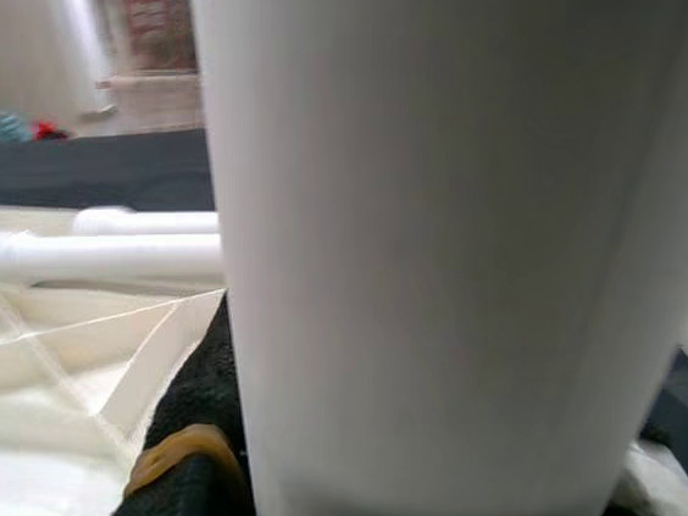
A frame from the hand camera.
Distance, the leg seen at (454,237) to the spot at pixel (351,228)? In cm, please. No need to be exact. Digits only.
1
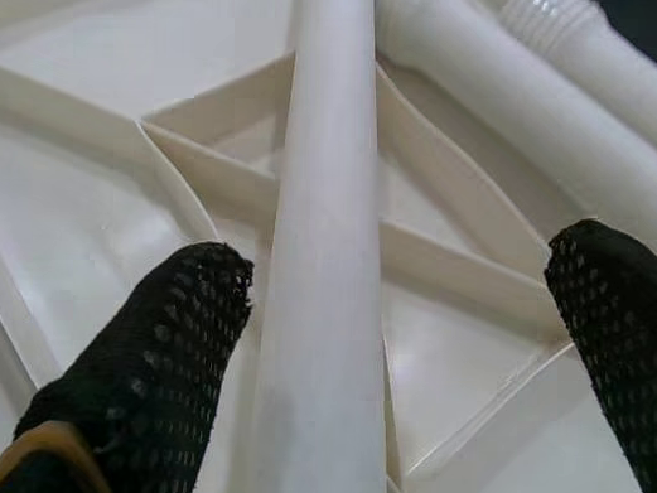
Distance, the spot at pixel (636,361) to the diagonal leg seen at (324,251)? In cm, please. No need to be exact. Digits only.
7
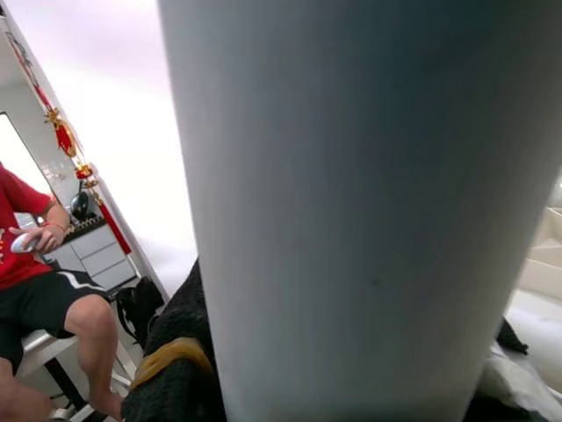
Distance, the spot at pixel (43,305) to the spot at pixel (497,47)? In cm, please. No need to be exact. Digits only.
115
